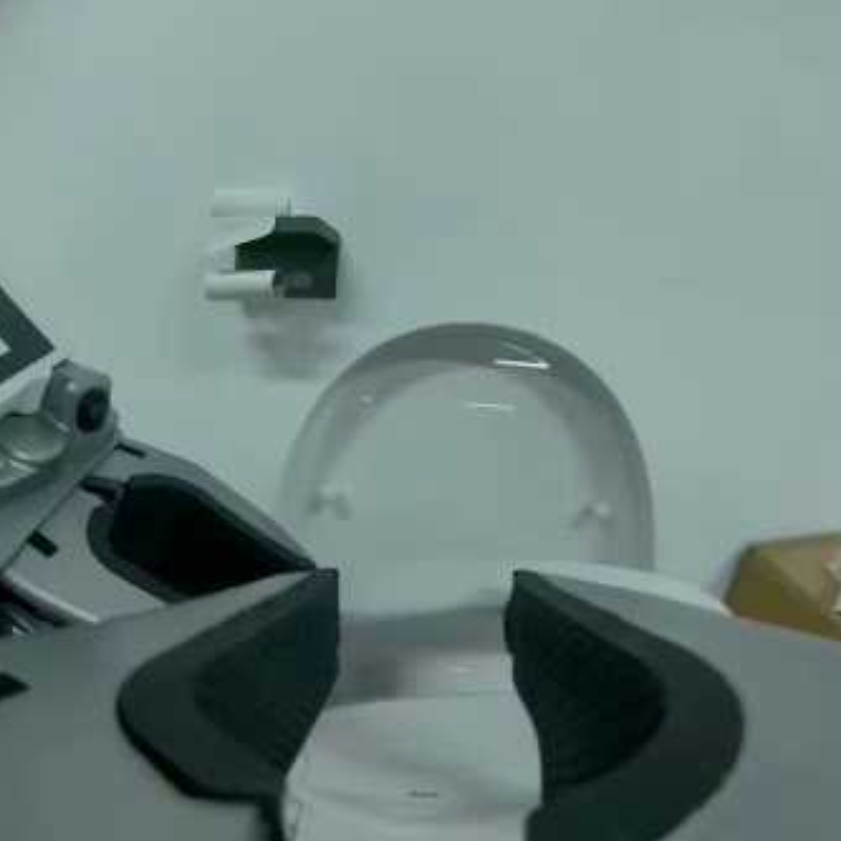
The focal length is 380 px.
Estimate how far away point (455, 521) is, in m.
0.363
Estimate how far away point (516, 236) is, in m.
0.517
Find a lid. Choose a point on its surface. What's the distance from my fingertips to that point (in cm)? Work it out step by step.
Where the fingertips would meet: pixel (397, 566), depth ~ 10.7 cm
Lid: pixel (463, 440), depth ~ 36.4 cm
Ahead = object depth - fingertip depth = 36.4 - 10.7 = 25.7 cm
Right of the fingertips ~ 4.8 cm
Down from the fingertips ~ -0.1 cm
Distance = sqrt(ahead**2 + right**2 + down**2) = sqrt(25.7**2 + 4.8**2 + (-0.1)**2) = 26.1 cm
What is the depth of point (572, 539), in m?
0.349
